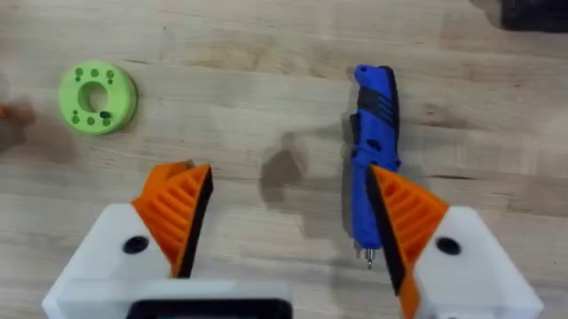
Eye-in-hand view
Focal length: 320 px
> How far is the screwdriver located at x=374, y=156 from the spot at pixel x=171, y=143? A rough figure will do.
Close to 0.24 m.
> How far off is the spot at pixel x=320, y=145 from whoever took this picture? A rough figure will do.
Its depth is about 0.40 m.
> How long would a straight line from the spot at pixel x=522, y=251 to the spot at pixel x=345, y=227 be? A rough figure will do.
Close to 0.21 m.
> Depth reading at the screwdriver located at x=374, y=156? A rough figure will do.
Somewhere near 0.35 m.
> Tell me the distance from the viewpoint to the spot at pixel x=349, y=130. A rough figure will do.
About 0.39 m.
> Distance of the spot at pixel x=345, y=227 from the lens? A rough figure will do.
About 0.40 m.
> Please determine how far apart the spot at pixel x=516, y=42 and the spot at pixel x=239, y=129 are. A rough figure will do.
Close to 0.35 m.
